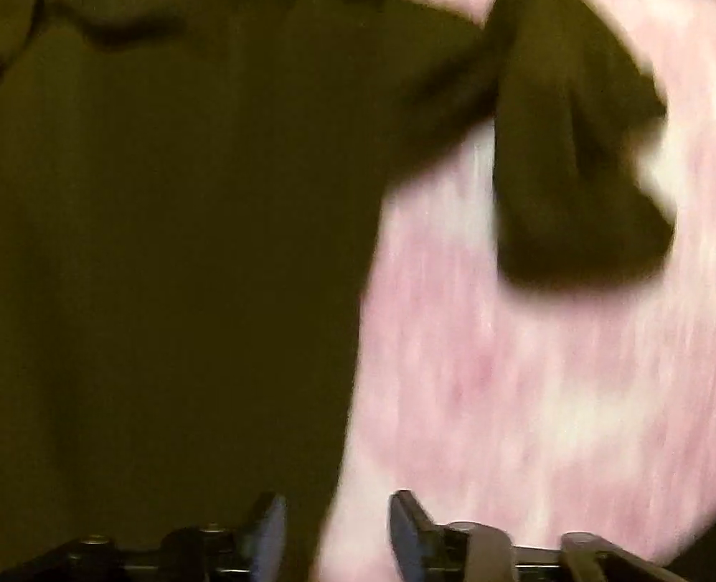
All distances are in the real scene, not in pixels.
Straight-line distance, point column 397, row 268 to point column 3, row 427: twenty-three centimetres.
The straight-line distance between the dark long-sleeved shirt at column 102, row 237 and point column 62, row 208 is four centimetres.
As far as I can tell, the dark long-sleeved shirt at column 102, row 237 is twenty-seven centimetres from the camera.
